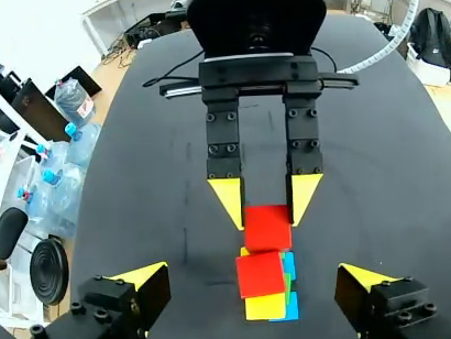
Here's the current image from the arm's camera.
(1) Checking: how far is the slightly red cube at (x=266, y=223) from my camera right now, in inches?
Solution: 6.4
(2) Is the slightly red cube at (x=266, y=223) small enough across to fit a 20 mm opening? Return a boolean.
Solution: false
